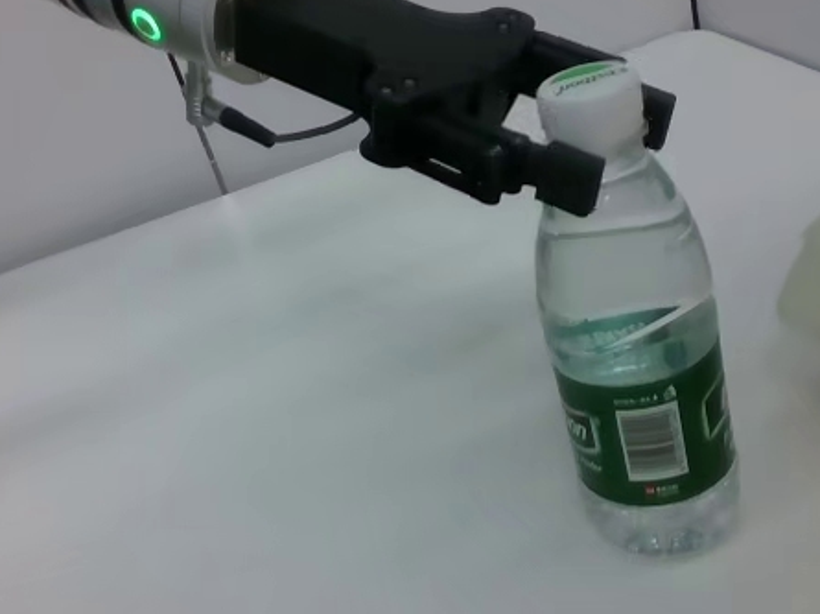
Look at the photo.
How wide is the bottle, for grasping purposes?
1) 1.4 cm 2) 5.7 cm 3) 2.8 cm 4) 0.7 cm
2
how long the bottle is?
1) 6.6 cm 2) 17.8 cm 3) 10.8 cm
2
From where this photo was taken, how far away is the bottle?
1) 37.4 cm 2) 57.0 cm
1
